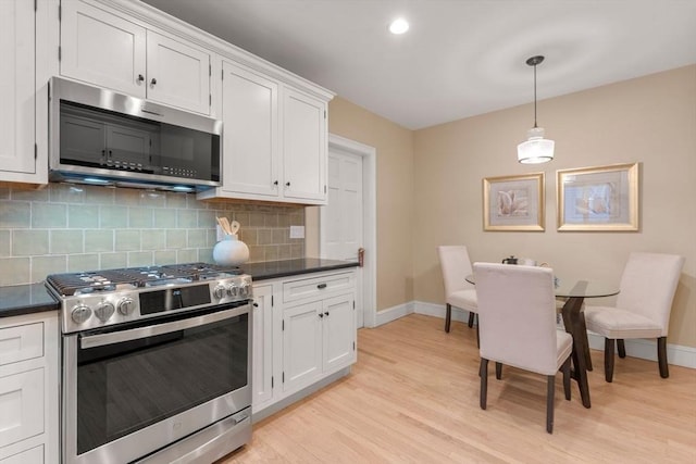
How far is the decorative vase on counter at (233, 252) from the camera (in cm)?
211.7
